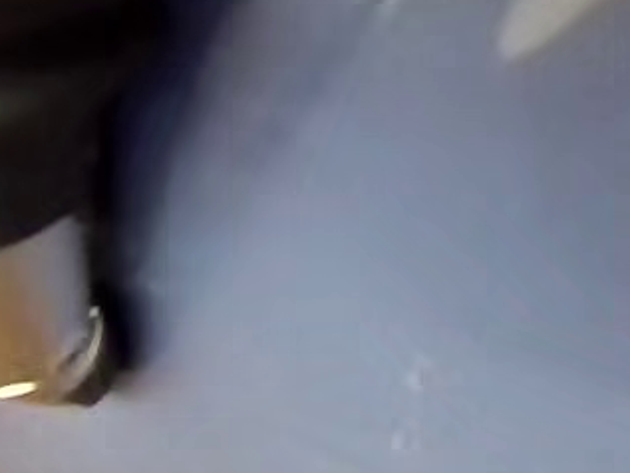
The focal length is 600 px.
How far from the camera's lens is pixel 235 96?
0.240ft

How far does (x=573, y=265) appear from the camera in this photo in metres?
0.064

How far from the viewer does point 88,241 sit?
89 mm

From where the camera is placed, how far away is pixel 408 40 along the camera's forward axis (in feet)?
0.199

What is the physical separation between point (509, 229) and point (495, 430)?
0.030 m

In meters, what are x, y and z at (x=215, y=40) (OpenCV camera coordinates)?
(-0.012, -0.024, 0.071)

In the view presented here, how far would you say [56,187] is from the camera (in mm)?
72

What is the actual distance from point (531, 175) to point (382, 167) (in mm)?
17

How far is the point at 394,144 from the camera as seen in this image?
6.7 cm

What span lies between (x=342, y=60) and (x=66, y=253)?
0.045m

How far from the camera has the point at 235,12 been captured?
0.068 m

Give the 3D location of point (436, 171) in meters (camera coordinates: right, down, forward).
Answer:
(0.013, -0.007, 0.066)

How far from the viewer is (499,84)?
2.30 inches

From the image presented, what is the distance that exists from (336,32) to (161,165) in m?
0.034

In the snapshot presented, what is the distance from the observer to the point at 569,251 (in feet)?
0.208

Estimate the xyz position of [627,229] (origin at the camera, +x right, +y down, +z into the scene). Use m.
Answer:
(0.032, -0.001, 0.060)
